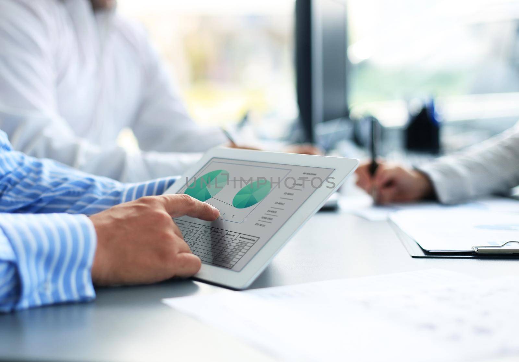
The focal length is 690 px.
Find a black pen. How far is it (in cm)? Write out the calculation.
Pixel: (373, 153)
Edge pixels: (373, 116), (373, 199)
Apparent span = 199 − 116 = 83 px
Physical span ≈ 14.2 cm
Distance = focal length × physical span / apparent span = 690 × 14.2 / 83 = 118.0 cm
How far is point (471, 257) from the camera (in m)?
0.785
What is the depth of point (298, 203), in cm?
74.2
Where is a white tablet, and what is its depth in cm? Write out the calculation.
Pixel: (253, 207)
Edge pixels: (192, 249), (351, 159)
Apparent span = √((351 − 192)² + (249 − 159)²) = 183 px
Physical span ≈ 20.3 cm
Distance = focal length × physical span / apparent span = 690 × 20.3 / 183 = 76.5 cm
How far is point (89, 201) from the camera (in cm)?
86.0
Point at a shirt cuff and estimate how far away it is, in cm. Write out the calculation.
Pixel: (147, 188)
Edge pixels: (121, 196), (178, 178)
Apparent span = √((178 − 121)² + (196 − 178)²) = 60 px
Physical span ≈ 7.6 cm
Distance = focal length × physical span / apparent span = 690 × 7.6 / 60 = 87.4 cm
